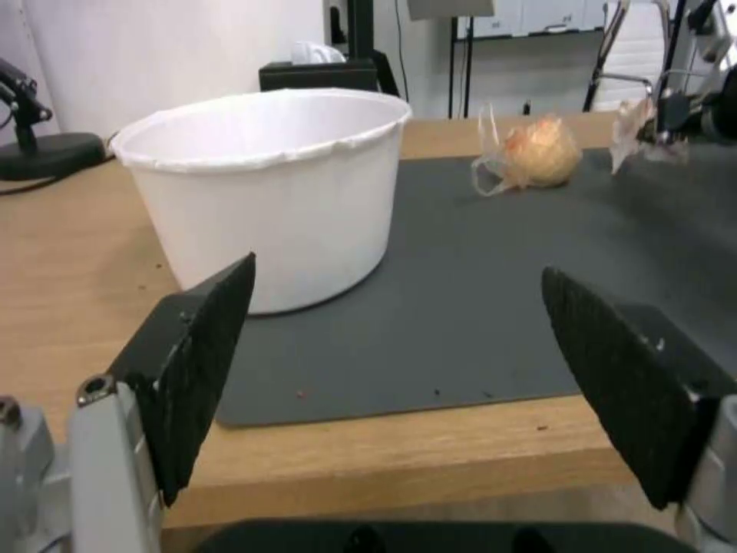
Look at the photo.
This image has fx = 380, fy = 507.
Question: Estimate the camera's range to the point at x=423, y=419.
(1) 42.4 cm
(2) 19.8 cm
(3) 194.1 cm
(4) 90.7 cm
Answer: (2) 19.8 cm

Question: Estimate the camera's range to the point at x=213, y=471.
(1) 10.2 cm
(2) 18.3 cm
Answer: (2) 18.3 cm

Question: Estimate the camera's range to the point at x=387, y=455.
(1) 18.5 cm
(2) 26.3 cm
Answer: (1) 18.5 cm

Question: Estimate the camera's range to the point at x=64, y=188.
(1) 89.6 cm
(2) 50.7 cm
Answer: (2) 50.7 cm

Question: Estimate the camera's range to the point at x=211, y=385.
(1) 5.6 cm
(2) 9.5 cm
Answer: (2) 9.5 cm

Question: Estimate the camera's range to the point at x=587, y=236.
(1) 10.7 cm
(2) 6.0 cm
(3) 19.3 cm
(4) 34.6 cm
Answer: (4) 34.6 cm

